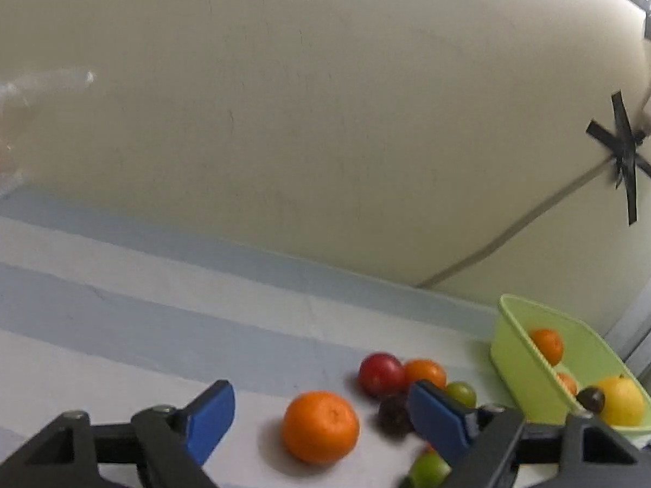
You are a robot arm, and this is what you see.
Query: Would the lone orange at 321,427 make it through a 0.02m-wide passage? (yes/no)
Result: No.
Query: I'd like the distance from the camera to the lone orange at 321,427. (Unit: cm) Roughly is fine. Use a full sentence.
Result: The range from the camera to the lone orange at 321,427 is 19cm.
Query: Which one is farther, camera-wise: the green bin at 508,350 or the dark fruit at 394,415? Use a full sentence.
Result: Comparing the green bin at 508,350 with the dark fruit at 394,415, the object at greater depth is the green bin.
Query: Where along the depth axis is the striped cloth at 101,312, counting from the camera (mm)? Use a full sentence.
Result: The striped cloth at 101,312 lies at roughly 226mm from the camera.
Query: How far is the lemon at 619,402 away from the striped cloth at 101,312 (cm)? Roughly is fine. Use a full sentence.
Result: The direct distance between the lemon at 619,402 and the striped cloth at 101,312 works out to 41cm.
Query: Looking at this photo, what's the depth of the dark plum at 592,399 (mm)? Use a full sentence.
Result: The dark plum at 592,399 has a depth from the camera of 256mm.
